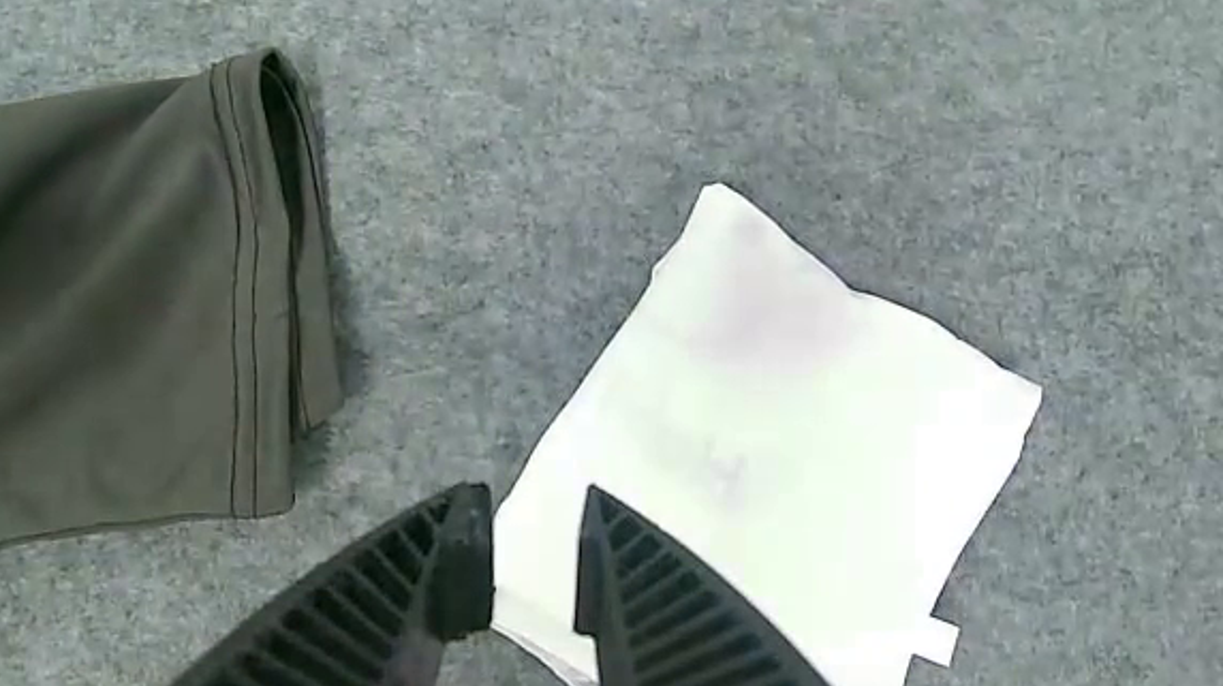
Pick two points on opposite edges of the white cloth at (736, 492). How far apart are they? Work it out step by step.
Physical span: about 15.0 cm
Edge pixels: (577, 390), (955, 633)
Span in the image = sqrt((955 - 577)^2 + (633 - 390)^2) = 449 px
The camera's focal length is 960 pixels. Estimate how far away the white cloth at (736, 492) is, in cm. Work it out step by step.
Depth = focal length * physical span / span in the image = 960 * 15.0 / 449 = 32.1 cm
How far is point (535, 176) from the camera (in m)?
0.35
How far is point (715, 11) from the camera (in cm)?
38.0
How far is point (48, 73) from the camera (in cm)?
33.4
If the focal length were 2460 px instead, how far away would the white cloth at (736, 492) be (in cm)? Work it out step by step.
Depth = focal length * physical span / span in the image = 2460 * 15.0 / 449 = 82.2 cm
